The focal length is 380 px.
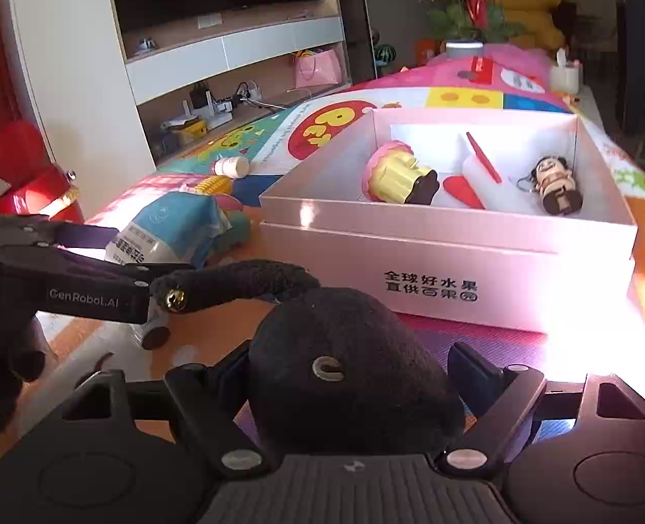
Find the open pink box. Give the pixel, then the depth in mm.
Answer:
(451, 271), 177 mm

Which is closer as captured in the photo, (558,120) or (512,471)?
(512,471)

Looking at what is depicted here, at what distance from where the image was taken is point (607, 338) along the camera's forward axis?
0.158 meters

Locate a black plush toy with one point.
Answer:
(349, 373)

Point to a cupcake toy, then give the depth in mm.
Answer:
(395,174), 277 mm

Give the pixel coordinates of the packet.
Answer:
(165,235)

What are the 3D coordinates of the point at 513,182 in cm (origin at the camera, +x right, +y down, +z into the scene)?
(17.4, -7.4, 31.5)

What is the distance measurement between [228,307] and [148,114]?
186.1 centimetres

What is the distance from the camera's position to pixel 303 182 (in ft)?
0.822

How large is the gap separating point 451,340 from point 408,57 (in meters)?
4.496

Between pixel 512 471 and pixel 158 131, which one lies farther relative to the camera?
pixel 158 131

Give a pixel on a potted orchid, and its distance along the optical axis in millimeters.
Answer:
(466, 5), 1114 millimeters

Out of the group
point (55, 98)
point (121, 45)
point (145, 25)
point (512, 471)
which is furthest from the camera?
point (145, 25)

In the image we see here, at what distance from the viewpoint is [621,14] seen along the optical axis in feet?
4.464

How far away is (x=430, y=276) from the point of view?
0.184 meters

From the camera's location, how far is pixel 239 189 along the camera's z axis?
0.414 metres

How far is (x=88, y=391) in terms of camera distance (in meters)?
0.071

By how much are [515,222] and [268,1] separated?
2.438m

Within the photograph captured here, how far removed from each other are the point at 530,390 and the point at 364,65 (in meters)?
3.139

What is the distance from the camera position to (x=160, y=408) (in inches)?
3.00

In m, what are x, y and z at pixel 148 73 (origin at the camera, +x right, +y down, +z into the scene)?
(-0.793, -0.830, 1.435)

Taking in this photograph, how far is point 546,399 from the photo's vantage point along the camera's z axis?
7.5cm
